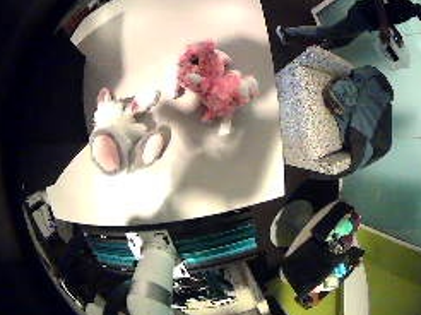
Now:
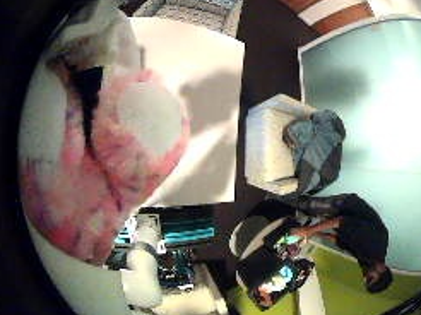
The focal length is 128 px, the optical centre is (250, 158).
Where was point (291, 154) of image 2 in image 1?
[337, 122]
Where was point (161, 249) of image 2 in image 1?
[182, 272]
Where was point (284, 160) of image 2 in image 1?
[330, 130]
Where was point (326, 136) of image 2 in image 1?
[372, 95]
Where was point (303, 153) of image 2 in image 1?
[350, 119]
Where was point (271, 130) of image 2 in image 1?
[309, 95]
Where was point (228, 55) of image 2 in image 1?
out of view
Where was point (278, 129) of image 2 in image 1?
[317, 92]
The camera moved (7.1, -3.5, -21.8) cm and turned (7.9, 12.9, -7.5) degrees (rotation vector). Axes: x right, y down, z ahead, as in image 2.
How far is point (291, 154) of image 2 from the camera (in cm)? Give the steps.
Match in image 1: (337, 122)
Lens distortion: too large to triangulate
Estimated depth ≈ 122.2 cm
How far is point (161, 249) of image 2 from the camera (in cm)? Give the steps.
Match in image 1: (182, 272)
Lens distortion: too large to triangulate
Estimated depth ≈ 38.6 cm
